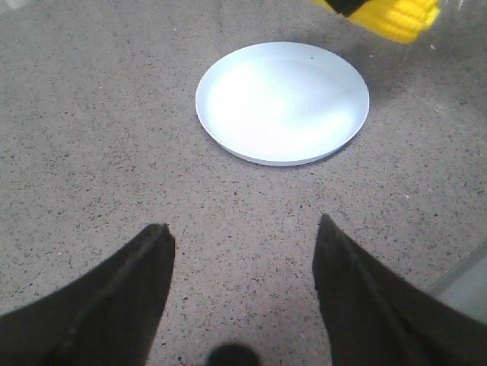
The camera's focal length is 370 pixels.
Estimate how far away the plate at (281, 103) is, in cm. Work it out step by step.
True size ≈ 18.2 cm
Edges: (195, 104), (368, 104)
Size in the image = 368 − 195 = 173 px
Distance from the camera = focal length × true size / size in the image = 370 × 18.2 / 173 = 38.9 cm
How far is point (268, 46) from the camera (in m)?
0.455
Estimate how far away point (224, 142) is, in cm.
37.2
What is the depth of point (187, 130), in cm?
40.2
